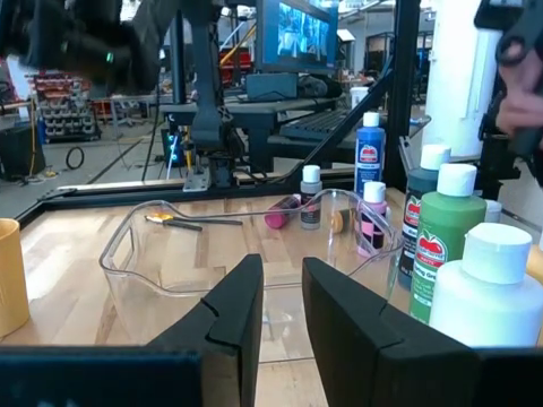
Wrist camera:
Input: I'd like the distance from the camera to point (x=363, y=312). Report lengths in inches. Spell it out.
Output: Three inches
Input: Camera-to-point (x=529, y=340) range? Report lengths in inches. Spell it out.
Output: Seven inches
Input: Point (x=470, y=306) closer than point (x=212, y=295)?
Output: No
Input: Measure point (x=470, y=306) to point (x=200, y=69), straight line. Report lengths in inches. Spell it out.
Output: Twenty-three inches
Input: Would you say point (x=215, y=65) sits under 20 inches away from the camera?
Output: No
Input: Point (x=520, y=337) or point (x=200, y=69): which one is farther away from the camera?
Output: Point (x=200, y=69)
